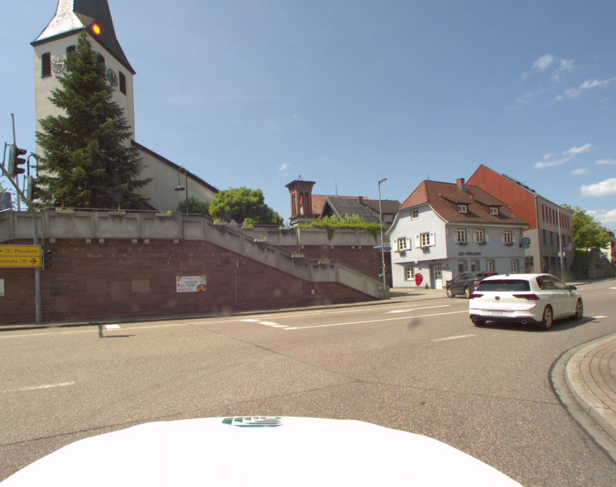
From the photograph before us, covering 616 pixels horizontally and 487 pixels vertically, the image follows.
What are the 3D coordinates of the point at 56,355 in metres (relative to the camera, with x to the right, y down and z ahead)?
(-5.41, 2.35, 6.85)

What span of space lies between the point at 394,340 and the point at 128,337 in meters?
7.03

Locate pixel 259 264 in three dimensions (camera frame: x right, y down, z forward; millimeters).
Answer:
(-3007, 1275, 21746)

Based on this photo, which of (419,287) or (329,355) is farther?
(419,287)

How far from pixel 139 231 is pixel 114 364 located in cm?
1301

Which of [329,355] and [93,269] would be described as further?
[93,269]

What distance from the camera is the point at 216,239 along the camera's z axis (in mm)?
20285

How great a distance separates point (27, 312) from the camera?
14769 mm

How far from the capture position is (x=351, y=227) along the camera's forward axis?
28669 millimetres

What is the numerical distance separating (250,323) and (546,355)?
26.8ft

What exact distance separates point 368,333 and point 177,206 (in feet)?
91.4

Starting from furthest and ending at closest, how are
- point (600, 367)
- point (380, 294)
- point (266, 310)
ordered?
1. point (380, 294)
2. point (266, 310)
3. point (600, 367)

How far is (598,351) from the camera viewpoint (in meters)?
7.16

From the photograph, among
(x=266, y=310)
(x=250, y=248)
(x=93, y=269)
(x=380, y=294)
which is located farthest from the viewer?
(x=380, y=294)

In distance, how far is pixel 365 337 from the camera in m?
9.17

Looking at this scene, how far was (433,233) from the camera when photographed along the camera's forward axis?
113ft

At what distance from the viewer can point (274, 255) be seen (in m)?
22.1

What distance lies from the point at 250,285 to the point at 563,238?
37260 millimetres

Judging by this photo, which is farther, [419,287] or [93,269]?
[419,287]

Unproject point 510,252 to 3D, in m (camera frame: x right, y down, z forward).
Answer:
(18.23, 1.01, 37.42)

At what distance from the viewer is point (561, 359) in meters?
6.77

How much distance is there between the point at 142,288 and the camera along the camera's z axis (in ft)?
58.9

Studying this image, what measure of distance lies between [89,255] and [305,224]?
15.0 meters
